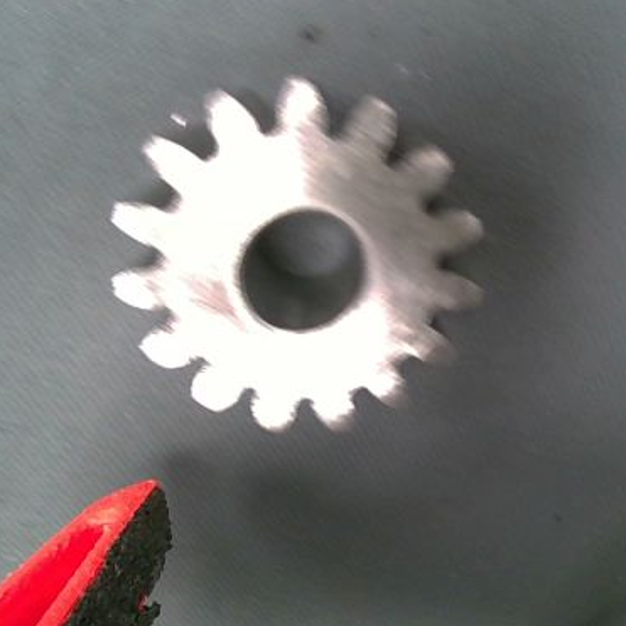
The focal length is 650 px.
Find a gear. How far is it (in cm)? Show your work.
Pixel: (284, 172)
Endpoints: (168, 141), (408, 355)
Apparent size = √((408 - 168)² + (355 - 141)²) = 322 px
Real size ≈ 3.8 cm
Depth = focal length × real size / apparent size = 650 × 3.8 / 322 = 7.7 cm
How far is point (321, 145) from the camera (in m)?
0.073
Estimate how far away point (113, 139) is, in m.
0.093
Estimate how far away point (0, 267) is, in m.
0.097
